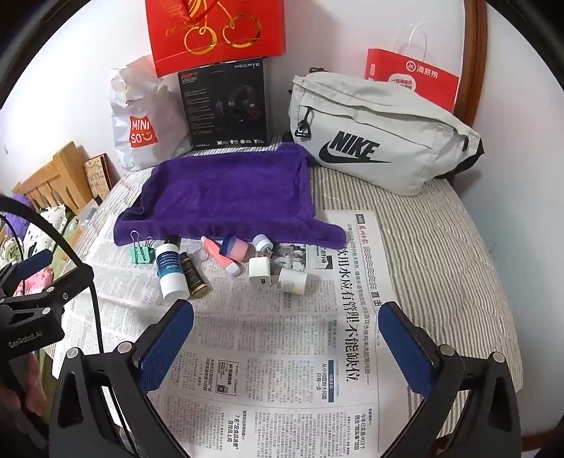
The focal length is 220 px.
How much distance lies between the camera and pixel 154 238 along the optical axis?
0.340 meters

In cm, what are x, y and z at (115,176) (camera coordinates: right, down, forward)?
(-72.9, -27.2, 68.4)

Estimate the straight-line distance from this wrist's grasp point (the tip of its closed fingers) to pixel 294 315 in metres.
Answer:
0.143

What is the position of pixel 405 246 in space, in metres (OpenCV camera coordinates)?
(0.194, 0.010, 0.317)

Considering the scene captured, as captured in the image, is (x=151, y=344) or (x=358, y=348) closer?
(x=151, y=344)

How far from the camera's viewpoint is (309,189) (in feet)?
1.164

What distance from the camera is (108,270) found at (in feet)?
1.010

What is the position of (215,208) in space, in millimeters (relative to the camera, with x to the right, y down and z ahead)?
(-129, -57, 380)

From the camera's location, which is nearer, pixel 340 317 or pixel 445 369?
pixel 445 369

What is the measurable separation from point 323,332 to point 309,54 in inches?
22.93

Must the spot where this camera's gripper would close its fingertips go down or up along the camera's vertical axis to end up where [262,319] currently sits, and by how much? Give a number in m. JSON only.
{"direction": "down", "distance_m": 0.063}

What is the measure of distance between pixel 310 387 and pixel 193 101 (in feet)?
1.976

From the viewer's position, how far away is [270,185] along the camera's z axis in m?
0.409

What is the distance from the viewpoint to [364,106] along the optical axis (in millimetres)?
332

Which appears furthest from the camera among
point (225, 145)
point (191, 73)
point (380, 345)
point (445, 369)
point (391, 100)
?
point (225, 145)

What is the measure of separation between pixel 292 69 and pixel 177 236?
0.471 meters

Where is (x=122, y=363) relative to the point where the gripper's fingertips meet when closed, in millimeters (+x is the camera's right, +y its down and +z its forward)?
(-60, 8, -77)

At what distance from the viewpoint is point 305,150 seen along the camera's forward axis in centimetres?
40.9

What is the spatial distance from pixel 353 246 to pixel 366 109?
261 mm

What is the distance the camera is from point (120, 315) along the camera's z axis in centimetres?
25.4

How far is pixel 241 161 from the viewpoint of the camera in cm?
44.0

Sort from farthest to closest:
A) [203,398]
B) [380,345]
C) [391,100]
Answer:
1. [391,100]
2. [380,345]
3. [203,398]

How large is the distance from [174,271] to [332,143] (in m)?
0.356

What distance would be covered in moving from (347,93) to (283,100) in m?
0.217

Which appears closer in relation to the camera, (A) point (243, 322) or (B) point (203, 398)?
(B) point (203, 398)

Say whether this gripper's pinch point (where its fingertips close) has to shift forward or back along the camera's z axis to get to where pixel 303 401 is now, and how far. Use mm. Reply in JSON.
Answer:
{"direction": "forward", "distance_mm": 56}

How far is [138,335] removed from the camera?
0.237 m
